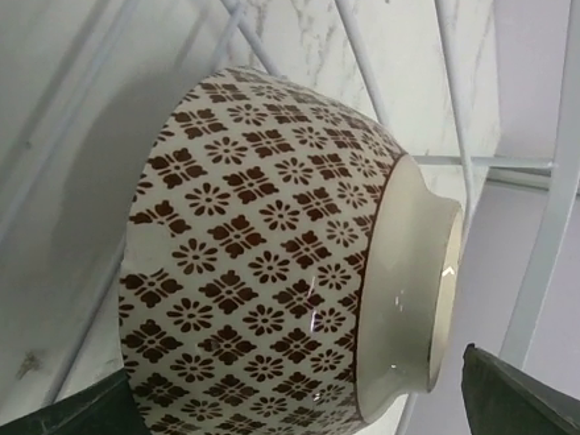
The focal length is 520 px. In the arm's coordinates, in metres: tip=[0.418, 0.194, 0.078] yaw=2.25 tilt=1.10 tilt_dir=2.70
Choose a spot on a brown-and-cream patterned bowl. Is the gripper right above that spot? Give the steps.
Brown-and-cream patterned bowl: pixel (290, 265)
Where the gripper would land: (149, 306)
Offset right in the picture: about -0.028 m (measured parallel to the ground, though from here the point appears right of the landing spot)
Offset up in the picture: about 0.043 m
Picture right, in the arm's axes = (cos(yaw), sin(yaw)) = (cos(2.25), sin(2.25)) = (-0.628, 0.778)
Picture up, in the arm's axes = (-sin(yaw), cos(yaw)) = (-0.778, -0.628)
Move = offset right * picture right + offset up * picture up = -0.028 * (-0.628, 0.778) + 0.043 * (-0.778, -0.628) = (-0.016, -0.049) m
Goal = tip + move = (0.418, 0.194) + (-0.016, -0.049) = (0.402, 0.145) m
Distance to move = sqrt((-0.016)^2 + (-0.049)^2) = 0.052 m
Lined up (within 0.02 m)? 0.052 >= 0.02, so no
